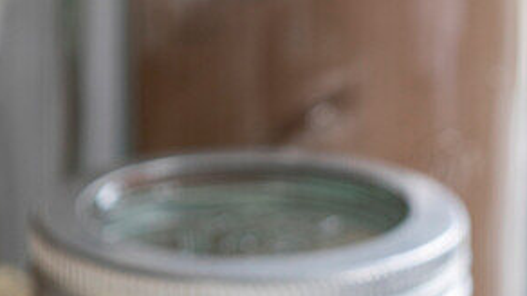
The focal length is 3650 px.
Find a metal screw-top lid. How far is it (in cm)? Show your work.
Position in the image: (253, 257)
Edges: (31, 253), (468, 262)
Apparent size = √((468 - 31)² + (262 - 253)²) = 437 px
Real size ≈ 10.4 cm
Depth = focal length · real size / apparent size = 3650 · 10.4 / 437 = 86.9 cm
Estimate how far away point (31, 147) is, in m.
1.035
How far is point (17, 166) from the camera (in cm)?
103.3
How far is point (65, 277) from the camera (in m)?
0.872
